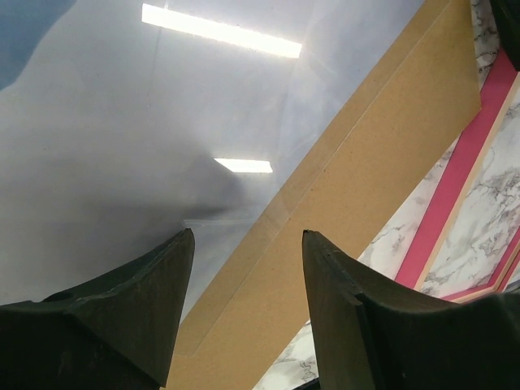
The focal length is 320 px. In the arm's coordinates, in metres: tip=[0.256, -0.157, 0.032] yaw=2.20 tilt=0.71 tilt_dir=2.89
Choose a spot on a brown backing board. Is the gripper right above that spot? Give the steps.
Brown backing board: pixel (405, 114)
Spot straight below the gripper: (230, 223)
Offset right in the image ≈ 0.126 m
Offset up in the image ≈ 0.043 m
Image right, in the arm's axes = (cos(yaw), sin(yaw)) = (cos(2.20), sin(2.20)) = (-0.589, 0.808)
Image up, in the arm's axes = (-sin(yaw), cos(yaw)) = (-0.808, -0.589)
Move = offset right * image right + offset up * image up = 0.126 * (-0.589, 0.808) + 0.043 * (-0.808, -0.589) = (-0.109, 0.076) m
Goal = tip + move = (0.256, -0.157) + (-0.109, 0.076) = (0.147, -0.081) m
Distance to move = sqrt((-0.109)^2 + 0.076^2) = 0.133 m
Lined up (within 0.02 m)? 0.133 >= 0.02, so no
